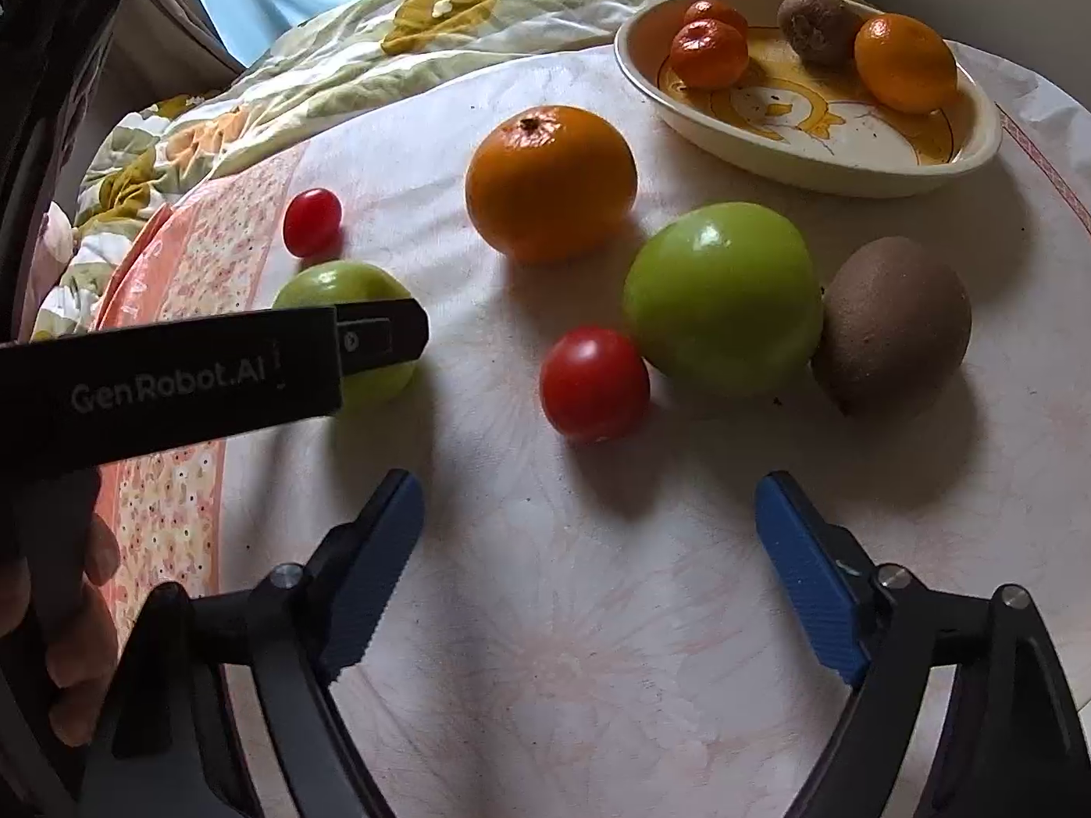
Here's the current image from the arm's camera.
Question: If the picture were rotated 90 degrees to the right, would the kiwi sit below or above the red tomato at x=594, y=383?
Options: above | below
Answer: below

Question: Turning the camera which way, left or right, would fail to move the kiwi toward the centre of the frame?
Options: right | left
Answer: left

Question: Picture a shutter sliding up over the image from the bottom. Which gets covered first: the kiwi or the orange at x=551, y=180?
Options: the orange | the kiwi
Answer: the kiwi

